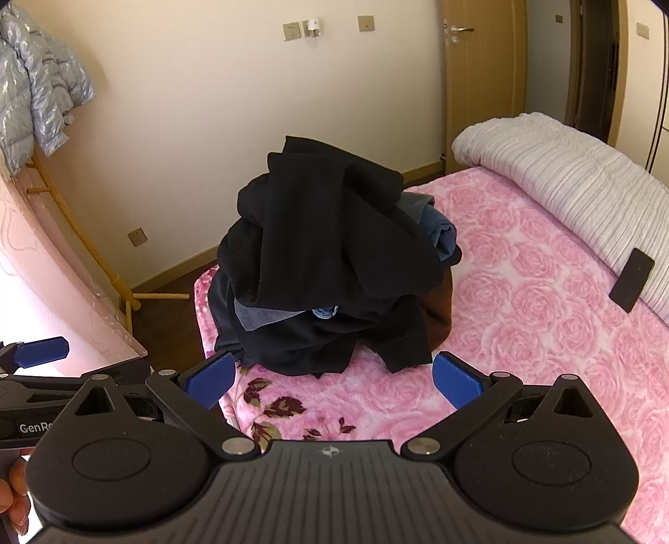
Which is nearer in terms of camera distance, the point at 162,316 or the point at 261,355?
the point at 261,355

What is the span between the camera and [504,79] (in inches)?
59.00

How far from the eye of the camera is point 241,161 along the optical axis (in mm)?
1338

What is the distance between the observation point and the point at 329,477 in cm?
5.0

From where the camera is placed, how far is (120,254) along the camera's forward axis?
1.291 meters

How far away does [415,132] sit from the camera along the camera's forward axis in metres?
1.641

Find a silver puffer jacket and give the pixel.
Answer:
(38, 92)

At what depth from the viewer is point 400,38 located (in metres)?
1.191

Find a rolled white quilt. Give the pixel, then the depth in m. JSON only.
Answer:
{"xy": [565, 176], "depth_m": 0.645}

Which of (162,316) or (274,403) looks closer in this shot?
(274,403)

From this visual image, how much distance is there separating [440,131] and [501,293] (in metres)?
1.527

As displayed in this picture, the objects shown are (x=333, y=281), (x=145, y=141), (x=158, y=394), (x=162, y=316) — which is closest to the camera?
(x=158, y=394)

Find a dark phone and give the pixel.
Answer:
[631, 280]

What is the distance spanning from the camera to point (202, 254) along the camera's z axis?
1542 mm

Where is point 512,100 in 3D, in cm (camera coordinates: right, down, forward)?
(123.6, -132.9, 163.8)

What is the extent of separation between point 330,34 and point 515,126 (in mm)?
907

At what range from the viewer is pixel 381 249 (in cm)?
30.2

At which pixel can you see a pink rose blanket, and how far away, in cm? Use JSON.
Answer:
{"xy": [544, 335], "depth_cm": 51.1}

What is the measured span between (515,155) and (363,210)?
752mm

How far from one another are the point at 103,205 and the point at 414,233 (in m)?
1.435

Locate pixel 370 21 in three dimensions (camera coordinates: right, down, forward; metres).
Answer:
(0.163, -1.282, 1.078)
